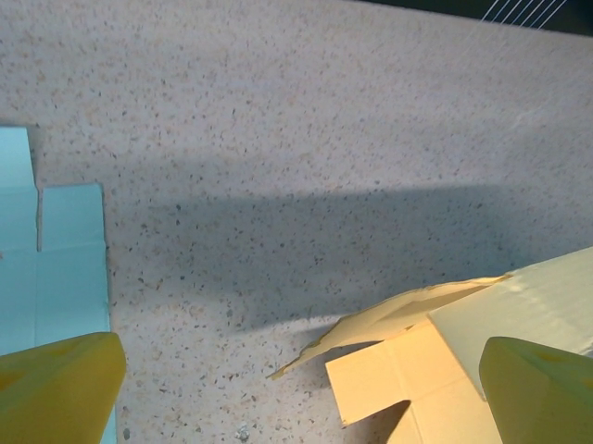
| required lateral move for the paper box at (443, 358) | Right |
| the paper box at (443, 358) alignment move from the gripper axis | 9.6 cm right, 11.9 cm down |
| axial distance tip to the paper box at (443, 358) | 10.8 cm |
